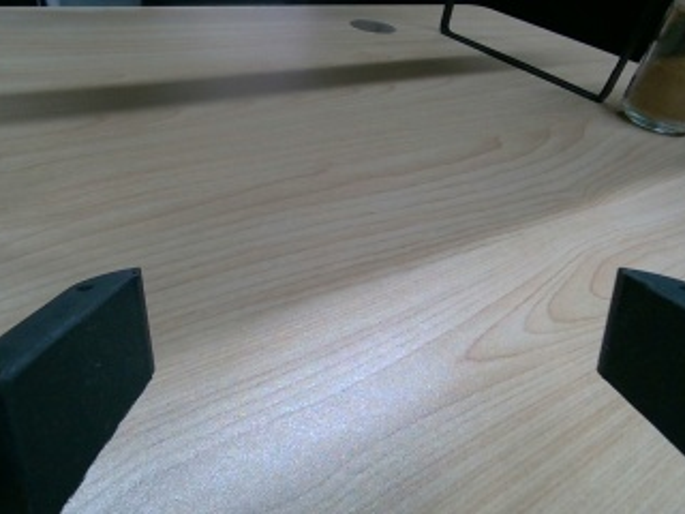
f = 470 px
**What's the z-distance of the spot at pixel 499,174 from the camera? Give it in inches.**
10.5

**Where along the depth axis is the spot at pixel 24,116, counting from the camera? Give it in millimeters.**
242

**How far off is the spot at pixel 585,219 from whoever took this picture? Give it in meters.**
0.240

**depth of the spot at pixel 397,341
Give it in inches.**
6.1

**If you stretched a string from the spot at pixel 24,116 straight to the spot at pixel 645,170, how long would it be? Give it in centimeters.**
36.9

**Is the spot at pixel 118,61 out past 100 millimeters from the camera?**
yes

